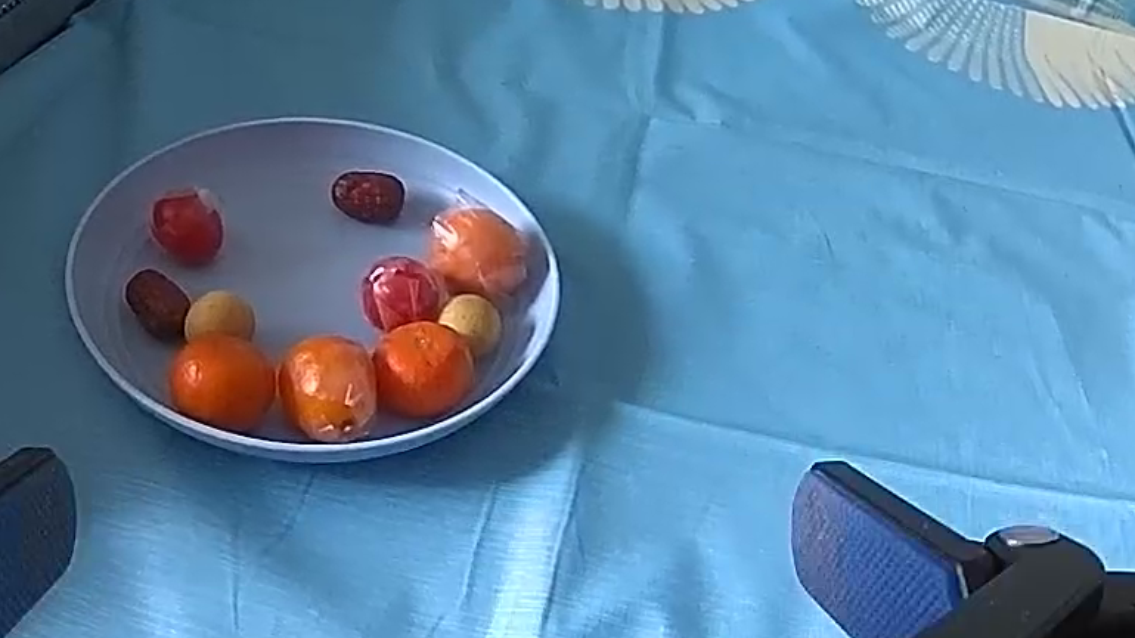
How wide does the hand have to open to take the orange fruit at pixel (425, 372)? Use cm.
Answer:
3.7
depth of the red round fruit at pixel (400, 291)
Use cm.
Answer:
42.9
